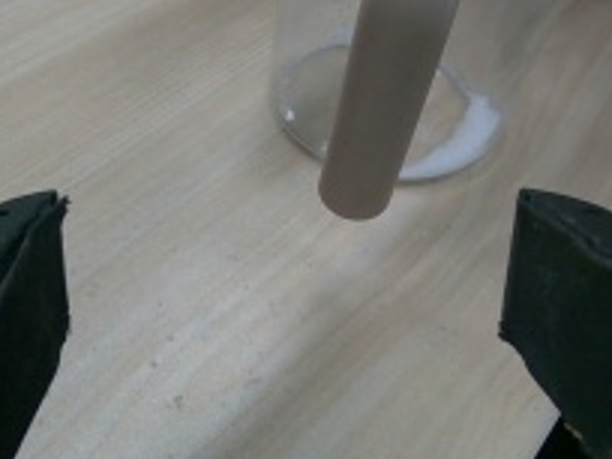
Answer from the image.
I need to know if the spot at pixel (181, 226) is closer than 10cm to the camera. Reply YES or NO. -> NO.
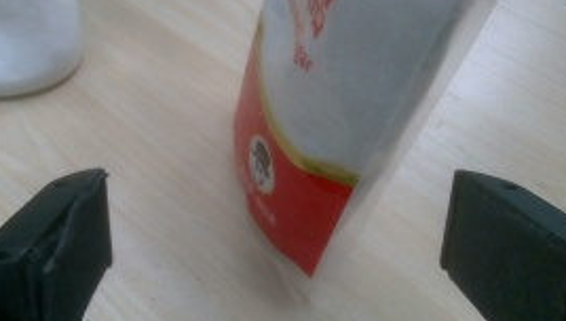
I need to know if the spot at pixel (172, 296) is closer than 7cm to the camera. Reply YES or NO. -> NO.
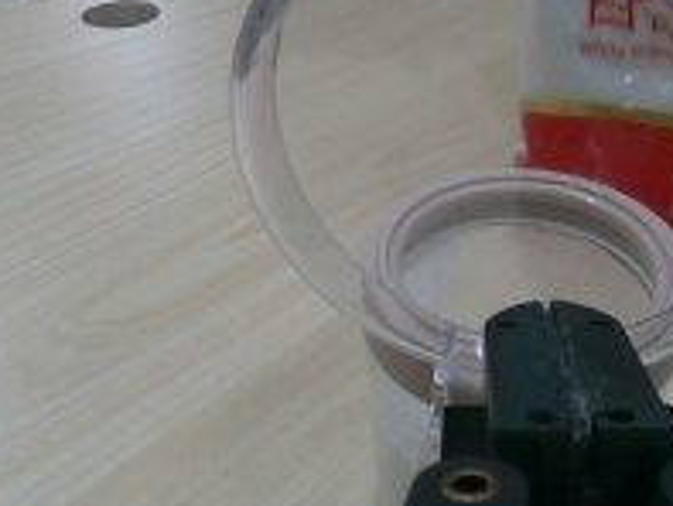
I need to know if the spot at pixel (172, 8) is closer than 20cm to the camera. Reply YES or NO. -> NO.
